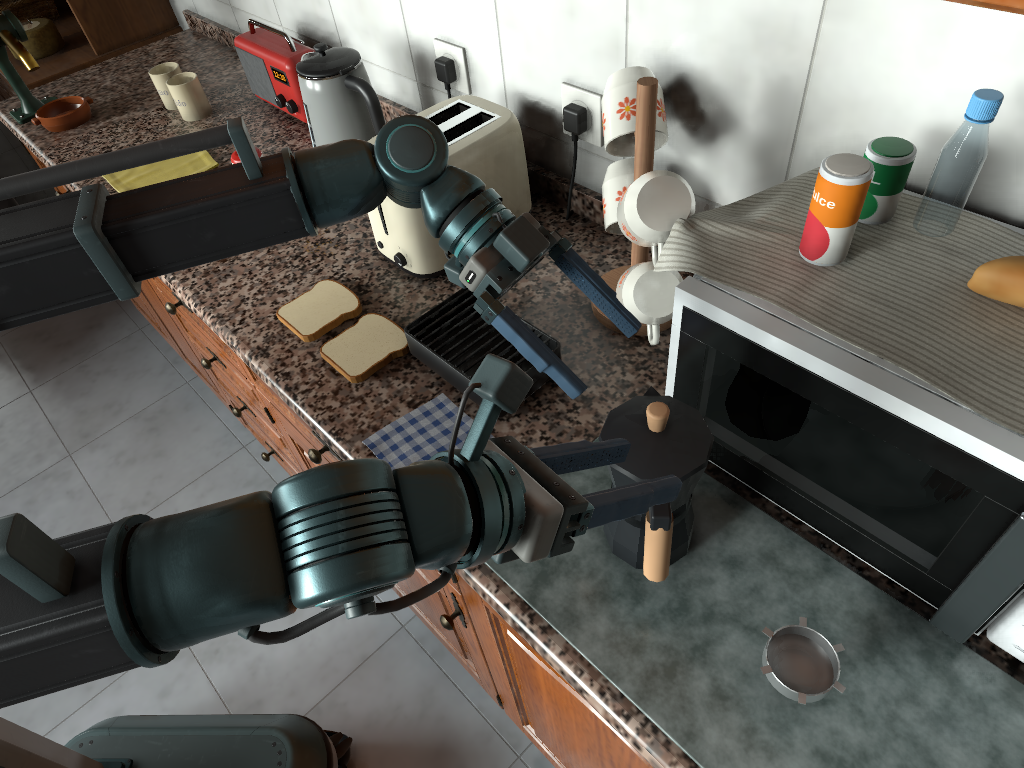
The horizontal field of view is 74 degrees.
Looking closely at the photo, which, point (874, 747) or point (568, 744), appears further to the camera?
point (568, 744)

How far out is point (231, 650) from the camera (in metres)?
1.671

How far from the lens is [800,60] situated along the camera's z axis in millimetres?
775

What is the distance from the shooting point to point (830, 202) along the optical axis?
0.625 metres

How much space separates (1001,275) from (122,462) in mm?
2265

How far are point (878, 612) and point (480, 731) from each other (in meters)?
1.060

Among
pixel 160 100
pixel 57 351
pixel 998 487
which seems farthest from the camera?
pixel 57 351

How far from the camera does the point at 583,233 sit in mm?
1163

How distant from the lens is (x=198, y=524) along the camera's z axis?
1.087ft

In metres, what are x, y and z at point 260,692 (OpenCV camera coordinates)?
(-0.591, 0.725, 1.595)

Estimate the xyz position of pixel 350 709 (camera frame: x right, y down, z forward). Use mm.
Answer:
(-369, 743, 1548)

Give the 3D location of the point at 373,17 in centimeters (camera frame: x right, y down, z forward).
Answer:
(-27.5, -72.7, 134.5)

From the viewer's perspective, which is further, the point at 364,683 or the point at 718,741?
the point at 364,683

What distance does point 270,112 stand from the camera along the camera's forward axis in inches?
63.29

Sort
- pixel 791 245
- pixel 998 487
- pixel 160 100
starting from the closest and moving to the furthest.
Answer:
pixel 998 487, pixel 791 245, pixel 160 100

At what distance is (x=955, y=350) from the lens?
23.08 inches

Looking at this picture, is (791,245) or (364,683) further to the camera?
(364,683)

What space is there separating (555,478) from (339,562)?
0.153 metres

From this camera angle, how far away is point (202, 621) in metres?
0.323

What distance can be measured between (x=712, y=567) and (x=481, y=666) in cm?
63.1

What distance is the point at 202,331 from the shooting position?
54.32 inches

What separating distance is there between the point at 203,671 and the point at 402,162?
1.536m

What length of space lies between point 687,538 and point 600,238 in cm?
59.4
